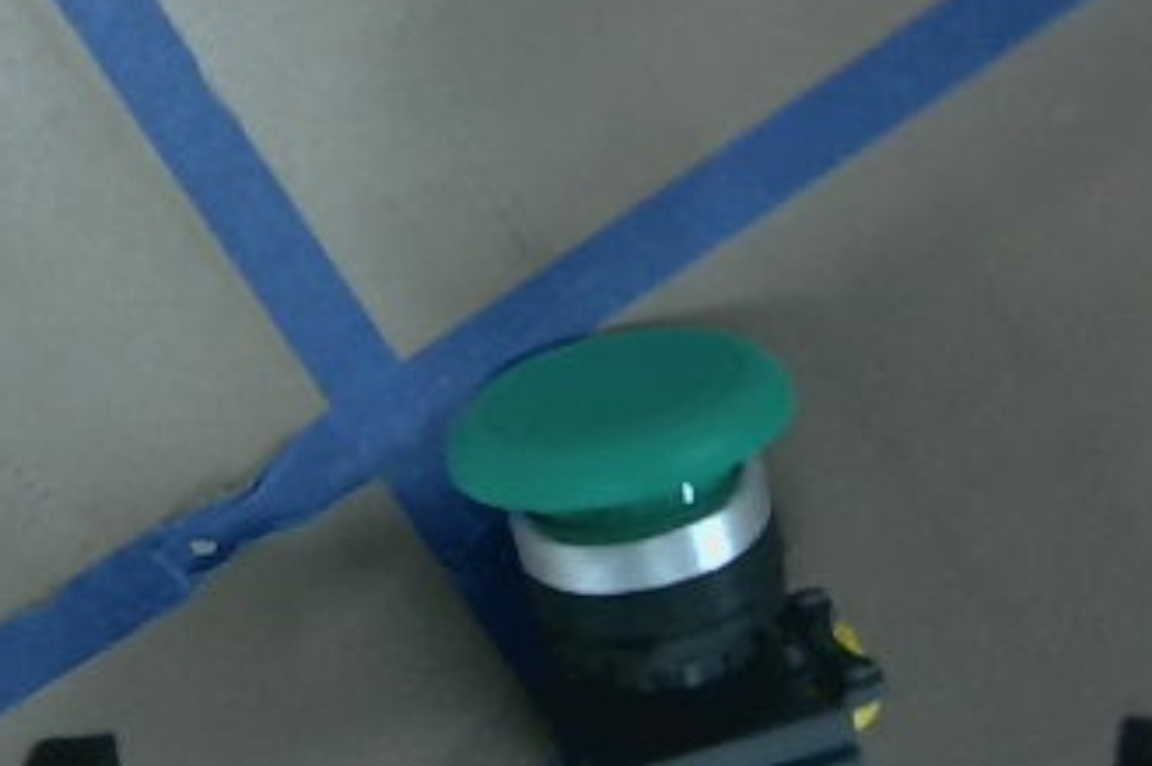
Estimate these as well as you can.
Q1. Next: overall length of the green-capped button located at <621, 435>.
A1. Roughly 3.7 centimeters.

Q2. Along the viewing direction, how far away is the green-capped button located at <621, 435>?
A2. It's about 17.3 centimeters away.

